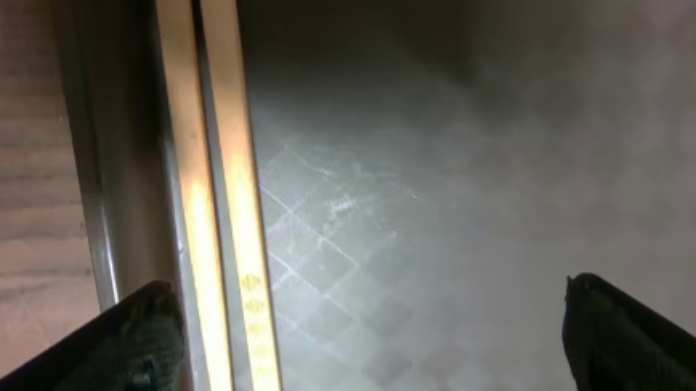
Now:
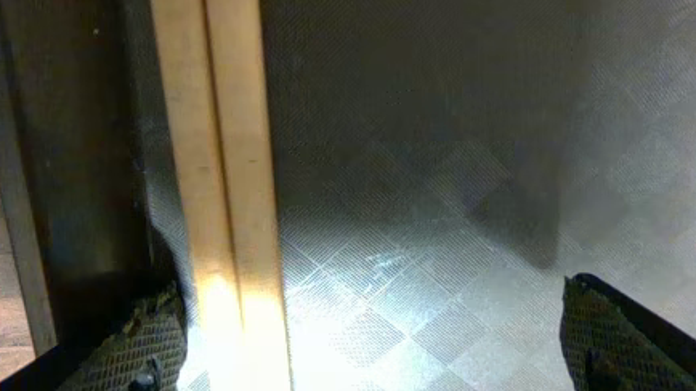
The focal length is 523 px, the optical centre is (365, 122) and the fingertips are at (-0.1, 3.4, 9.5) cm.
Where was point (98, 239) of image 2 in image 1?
[132, 189]
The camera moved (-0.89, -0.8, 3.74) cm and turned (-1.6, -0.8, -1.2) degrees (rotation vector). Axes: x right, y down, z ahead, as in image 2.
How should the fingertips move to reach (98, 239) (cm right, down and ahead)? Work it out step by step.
Same point in image 1: (132, 189)
Lens distortion: small
Without the rotation = (132, 189) rotated by (1.6, 0.8, 1.2) degrees = (140, 169)
Disparity in y = 169 − 239 = -70 px
Pixels from centre = 169 − 122 = 47 px
Depth = (focal length × move down − pixels from centre × move ahead) / disparity = (523 × (-0.8) − 47 × 3.74) / (-70) = (-418.4 − 175.78) / (-70) = -594.18 / (-70) = 8.5 cm
Right of the camera = (x − centre x) × depth / focal length = (98 − 365) × 8.5 / 523 = -4.3 cm
Down from the camera = (y − centre y) × depth / focal length = (239 − 122) × 8.5 / 523 = 1.9 cm
From the fingertips = (right, down, depth) − fingertips = (-4.3, 1.9, 8.5) − (-0.1, 3.4, 9.5) = (-4.2, -1.5, -1.0) cm
If I closed now, would that point be between the fingertips? maybe
